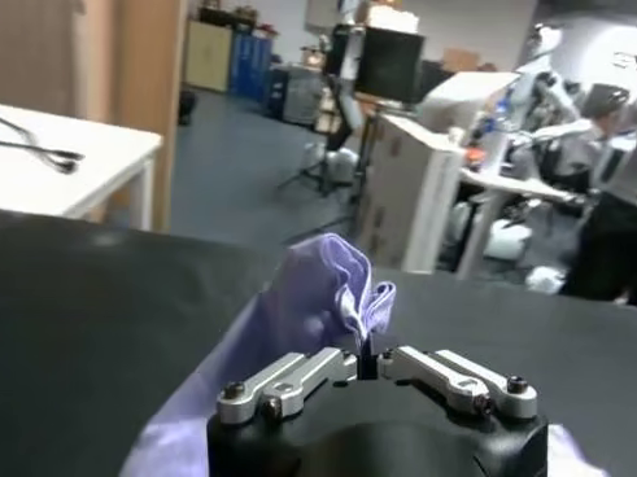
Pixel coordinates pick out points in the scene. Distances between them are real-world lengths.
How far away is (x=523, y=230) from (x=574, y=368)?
266.4 cm

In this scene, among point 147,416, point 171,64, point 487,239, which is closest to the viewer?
point 147,416

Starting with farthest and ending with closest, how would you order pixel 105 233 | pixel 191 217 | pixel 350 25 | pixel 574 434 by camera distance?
pixel 350 25 > pixel 191 217 > pixel 105 233 > pixel 574 434

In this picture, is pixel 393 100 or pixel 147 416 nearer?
pixel 147 416

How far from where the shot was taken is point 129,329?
0.424m

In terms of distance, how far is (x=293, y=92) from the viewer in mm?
6093

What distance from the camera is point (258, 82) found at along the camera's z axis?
688.9 centimetres

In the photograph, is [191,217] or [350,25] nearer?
[191,217]

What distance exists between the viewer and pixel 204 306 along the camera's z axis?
0.479 meters

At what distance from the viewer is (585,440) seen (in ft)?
1.288

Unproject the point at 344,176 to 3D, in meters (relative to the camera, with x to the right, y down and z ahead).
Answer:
(0.235, -0.545, 3.784)

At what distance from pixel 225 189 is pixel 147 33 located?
1.397m

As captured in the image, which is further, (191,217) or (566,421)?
(191,217)

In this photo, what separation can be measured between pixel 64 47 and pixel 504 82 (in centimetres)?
208.1

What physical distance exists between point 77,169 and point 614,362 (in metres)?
0.907

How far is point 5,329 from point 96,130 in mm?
782

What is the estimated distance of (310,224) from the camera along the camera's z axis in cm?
289.5

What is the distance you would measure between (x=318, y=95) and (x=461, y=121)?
3.834 m

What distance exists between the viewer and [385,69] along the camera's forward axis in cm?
210.1

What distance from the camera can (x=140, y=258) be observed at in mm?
543

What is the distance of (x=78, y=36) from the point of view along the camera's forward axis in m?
1.597

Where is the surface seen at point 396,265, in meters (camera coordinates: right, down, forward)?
(0.277, 0.094, 1.496)

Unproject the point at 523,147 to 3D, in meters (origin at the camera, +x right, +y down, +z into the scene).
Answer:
(1.237, -0.551, 2.491)
